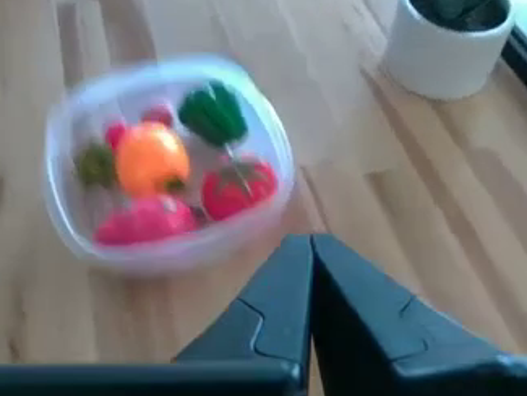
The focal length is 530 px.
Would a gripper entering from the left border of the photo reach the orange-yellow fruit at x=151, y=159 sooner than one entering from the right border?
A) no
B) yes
B)
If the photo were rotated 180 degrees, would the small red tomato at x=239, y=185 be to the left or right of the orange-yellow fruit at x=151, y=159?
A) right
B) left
B)
